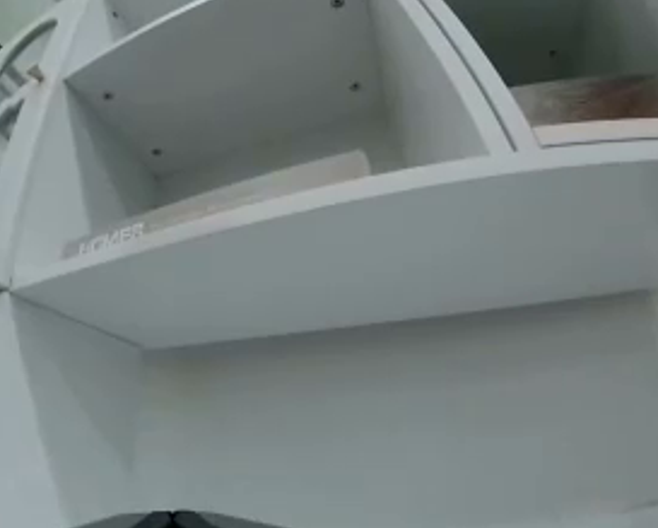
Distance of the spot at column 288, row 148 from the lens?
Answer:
About 60.3cm
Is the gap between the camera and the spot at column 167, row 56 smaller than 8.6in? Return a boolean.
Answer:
False
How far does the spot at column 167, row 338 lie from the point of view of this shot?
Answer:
About 44.2cm
